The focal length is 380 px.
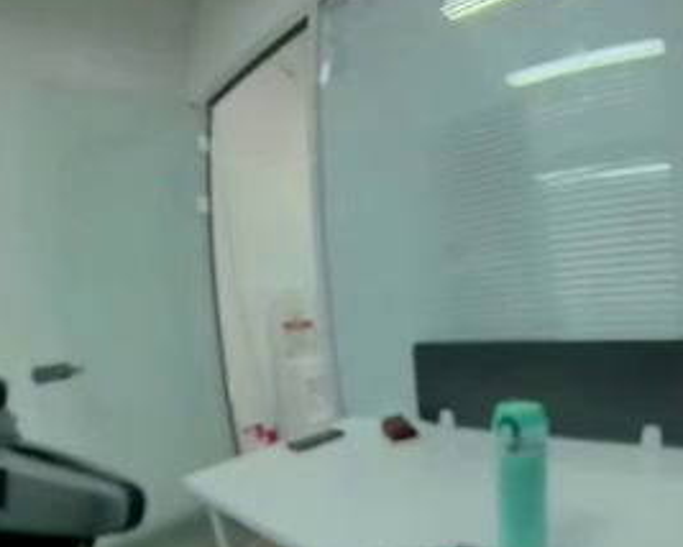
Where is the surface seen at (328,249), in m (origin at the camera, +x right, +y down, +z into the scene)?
(-0.045, -0.085, 1.397)

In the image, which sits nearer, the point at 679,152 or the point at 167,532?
the point at 679,152

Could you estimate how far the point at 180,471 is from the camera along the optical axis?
1800 millimetres

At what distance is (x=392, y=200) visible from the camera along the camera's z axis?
1190 millimetres

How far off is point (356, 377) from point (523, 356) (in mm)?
610

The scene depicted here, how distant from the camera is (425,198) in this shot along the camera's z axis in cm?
110.1

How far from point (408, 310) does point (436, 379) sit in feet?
0.743

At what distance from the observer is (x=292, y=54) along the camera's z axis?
2597 millimetres

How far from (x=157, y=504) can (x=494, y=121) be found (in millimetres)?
2150

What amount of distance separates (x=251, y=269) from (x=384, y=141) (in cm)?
156.3

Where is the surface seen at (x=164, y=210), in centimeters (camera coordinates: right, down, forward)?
(-90.7, -33.8, 204.3)

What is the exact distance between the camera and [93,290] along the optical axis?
5.828 feet

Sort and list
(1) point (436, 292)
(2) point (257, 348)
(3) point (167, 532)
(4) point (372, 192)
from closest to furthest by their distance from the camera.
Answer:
(1) point (436, 292) < (4) point (372, 192) < (3) point (167, 532) < (2) point (257, 348)

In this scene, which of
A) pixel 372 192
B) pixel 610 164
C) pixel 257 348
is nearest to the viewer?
pixel 610 164

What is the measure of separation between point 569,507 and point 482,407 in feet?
1.409

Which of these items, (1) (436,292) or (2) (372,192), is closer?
(1) (436,292)

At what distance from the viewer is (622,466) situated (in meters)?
0.540

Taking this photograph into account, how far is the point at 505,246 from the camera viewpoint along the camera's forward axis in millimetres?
910

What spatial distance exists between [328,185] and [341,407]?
0.788m

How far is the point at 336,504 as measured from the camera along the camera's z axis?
2.084ft

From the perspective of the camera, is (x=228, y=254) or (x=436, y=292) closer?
(x=436, y=292)

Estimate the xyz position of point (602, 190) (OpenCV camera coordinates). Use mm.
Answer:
(561, -214, 741)

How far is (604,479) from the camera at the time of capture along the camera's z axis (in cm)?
51.4
